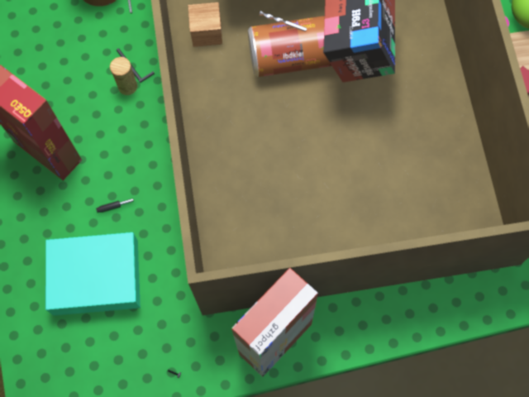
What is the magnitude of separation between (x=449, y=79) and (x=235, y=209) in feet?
1.11

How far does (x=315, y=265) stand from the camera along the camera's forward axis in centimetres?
87.2

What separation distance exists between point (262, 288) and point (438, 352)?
104.9cm

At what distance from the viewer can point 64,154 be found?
1.04m

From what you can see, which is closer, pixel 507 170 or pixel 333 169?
pixel 507 170

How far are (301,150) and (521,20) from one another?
0.34 m

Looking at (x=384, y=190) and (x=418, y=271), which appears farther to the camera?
(x=384, y=190)

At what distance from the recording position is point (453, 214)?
41.56 inches

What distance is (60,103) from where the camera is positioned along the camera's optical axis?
1.12m

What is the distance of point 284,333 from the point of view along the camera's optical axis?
0.87 metres

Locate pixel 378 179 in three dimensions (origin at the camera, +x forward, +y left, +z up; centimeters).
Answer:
(107.3, -14.7, 2.5)

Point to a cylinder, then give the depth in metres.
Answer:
(123,75), 1.069 metres

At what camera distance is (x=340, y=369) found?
997 millimetres

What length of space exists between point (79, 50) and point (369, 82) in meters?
0.40

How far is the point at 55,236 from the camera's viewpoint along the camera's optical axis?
3.470ft

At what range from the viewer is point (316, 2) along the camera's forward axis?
1.16 meters

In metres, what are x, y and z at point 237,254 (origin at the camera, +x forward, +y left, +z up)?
(1.043, 0.034, -0.070)
